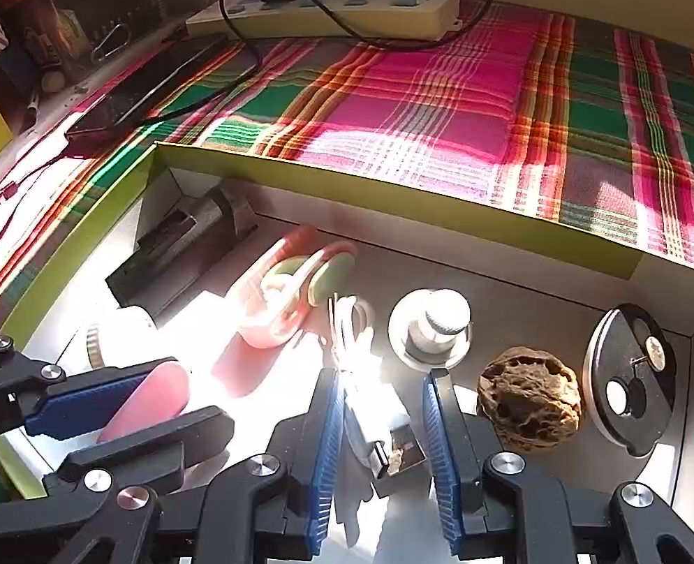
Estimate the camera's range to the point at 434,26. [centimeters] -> 27.1 cm.
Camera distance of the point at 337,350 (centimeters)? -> 13.4 cm.
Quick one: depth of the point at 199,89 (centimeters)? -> 29.1 cm.
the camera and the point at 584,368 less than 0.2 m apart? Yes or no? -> Yes.
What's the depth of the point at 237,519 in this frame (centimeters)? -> 6.6 cm.
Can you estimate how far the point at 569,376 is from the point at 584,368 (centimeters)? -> 0.6 cm.
